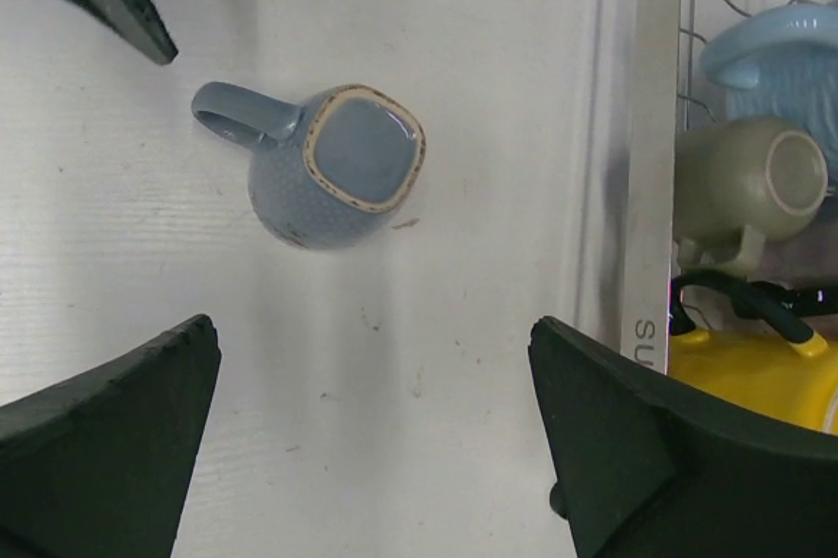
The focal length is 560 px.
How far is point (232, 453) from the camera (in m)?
0.27
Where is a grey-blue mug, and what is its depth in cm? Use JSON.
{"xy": [338, 157], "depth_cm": 19.9}
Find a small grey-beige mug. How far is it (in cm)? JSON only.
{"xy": [750, 175], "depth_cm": 24.6}
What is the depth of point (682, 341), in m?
0.27
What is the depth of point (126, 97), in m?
0.25
